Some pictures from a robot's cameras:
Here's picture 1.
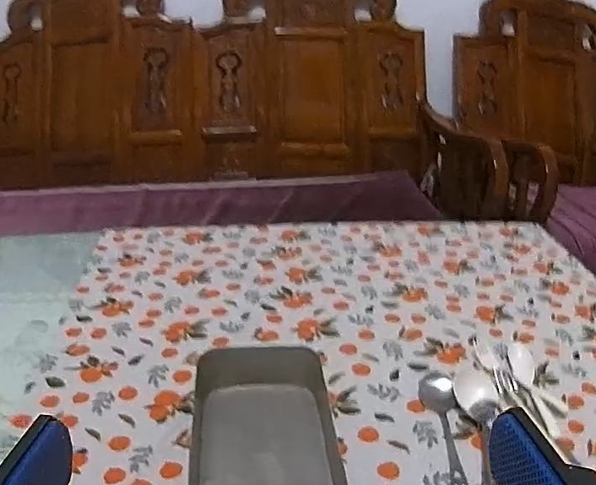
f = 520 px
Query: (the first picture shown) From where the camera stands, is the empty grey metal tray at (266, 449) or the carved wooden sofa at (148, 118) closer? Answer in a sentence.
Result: Of the empty grey metal tray at (266, 449) and the carved wooden sofa at (148, 118), nearest the camera position is the empty grey metal tray.
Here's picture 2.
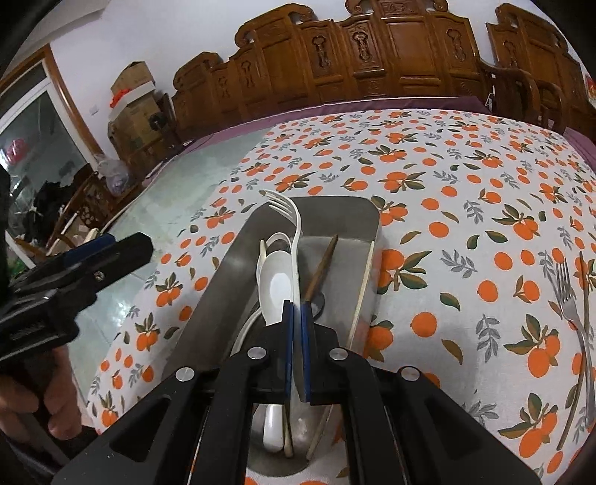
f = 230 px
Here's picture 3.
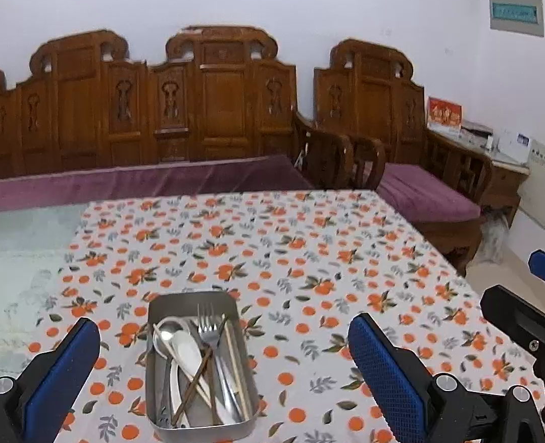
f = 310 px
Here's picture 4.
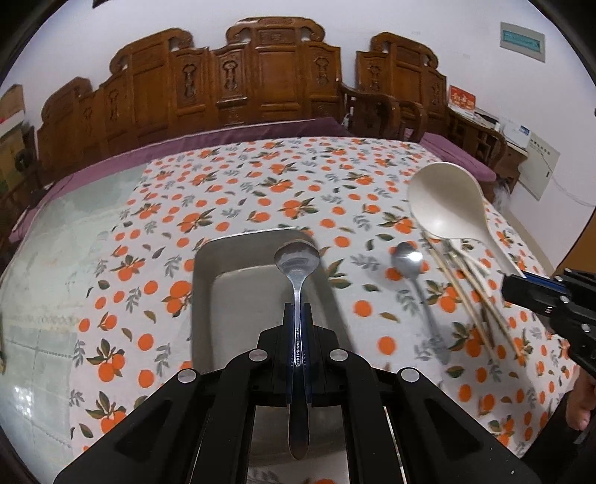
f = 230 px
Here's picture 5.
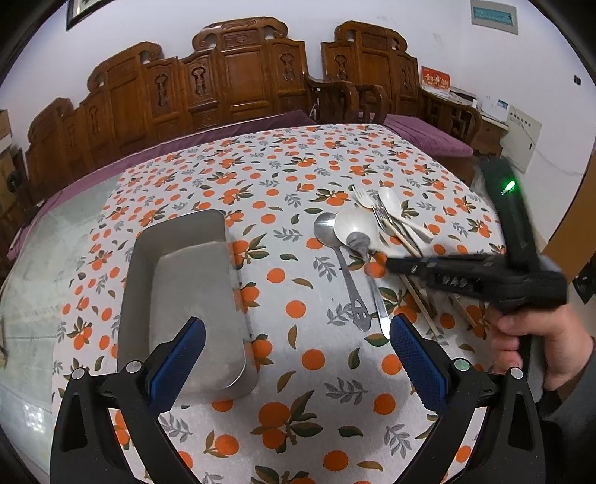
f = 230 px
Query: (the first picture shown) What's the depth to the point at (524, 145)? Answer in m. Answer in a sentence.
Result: Along the camera's viewing axis, the point at (524, 145) is 1.09 m out.
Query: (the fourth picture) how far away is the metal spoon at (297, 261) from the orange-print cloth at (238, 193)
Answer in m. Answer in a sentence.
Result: A straight line from the orange-print cloth at (238, 193) to the metal spoon at (297, 261) would be 0.28 m long.
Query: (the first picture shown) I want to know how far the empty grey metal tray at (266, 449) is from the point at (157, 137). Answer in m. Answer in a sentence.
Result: Taking depth into account, the empty grey metal tray at (266, 449) and the point at (157, 137) are 1.21 m apart.
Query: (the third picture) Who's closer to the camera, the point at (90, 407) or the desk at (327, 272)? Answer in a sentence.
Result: Of the point at (90, 407) and the desk at (327, 272), the camera is closer to the point at (90, 407).
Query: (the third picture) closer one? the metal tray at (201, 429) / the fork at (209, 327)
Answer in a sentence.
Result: Of the metal tray at (201, 429) and the fork at (209, 327), the lower depth value goes to the metal tray.
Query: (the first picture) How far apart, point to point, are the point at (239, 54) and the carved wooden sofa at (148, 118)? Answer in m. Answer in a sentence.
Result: The carved wooden sofa at (148, 118) lies at a distance from the point at (239, 54) of about 0.33 m.
